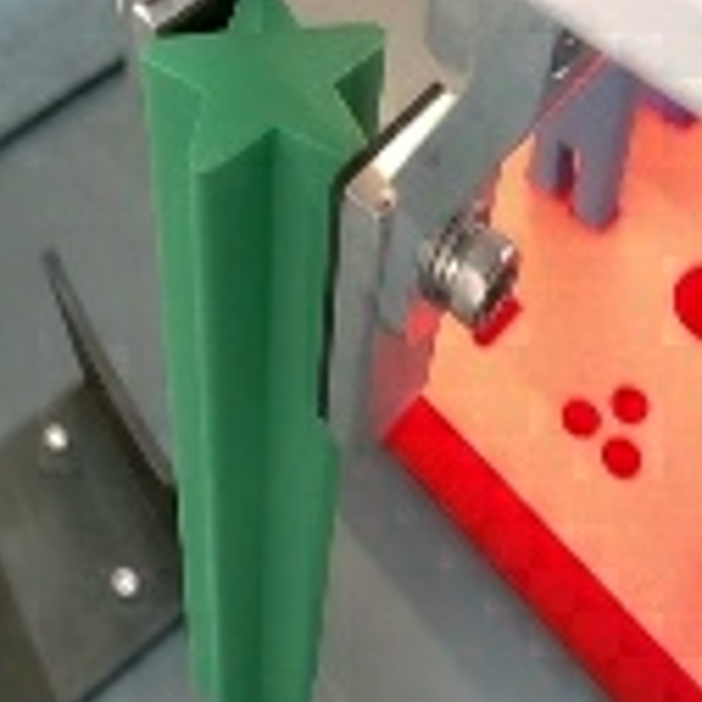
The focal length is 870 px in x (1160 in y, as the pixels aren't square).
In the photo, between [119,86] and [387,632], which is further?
[119,86]

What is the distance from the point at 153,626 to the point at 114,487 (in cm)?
6.1

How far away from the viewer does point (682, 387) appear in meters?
0.368

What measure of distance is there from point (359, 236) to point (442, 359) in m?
0.272

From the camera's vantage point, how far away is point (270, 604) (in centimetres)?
18.4

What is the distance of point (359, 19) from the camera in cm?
57.9

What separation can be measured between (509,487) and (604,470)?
0.119 ft

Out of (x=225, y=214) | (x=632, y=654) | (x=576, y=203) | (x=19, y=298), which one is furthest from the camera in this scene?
(x=19, y=298)

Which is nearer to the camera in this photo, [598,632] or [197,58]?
[197,58]

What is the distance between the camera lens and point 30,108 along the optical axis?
0.545 m

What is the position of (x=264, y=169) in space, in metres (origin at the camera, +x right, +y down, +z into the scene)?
(-0.012, -0.019, 0.123)

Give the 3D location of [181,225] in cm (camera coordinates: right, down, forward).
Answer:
(-2.7, -1.5, 13.6)

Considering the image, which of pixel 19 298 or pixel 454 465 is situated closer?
pixel 454 465

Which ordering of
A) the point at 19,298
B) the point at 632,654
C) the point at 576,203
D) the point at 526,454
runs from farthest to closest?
the point at 19,298
the point at 576,203
the point at 526,454
the point at 632,654

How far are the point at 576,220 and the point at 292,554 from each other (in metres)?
0.278

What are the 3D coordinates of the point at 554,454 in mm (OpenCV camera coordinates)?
(79, 31, 354)

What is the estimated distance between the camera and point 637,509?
0.341 m

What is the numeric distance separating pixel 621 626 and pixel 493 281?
0.250 metres

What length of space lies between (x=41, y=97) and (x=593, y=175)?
1.121ft

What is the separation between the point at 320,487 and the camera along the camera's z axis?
157mm

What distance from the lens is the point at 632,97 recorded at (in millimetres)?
376

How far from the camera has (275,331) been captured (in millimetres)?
139

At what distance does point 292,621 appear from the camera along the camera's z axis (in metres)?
0.184
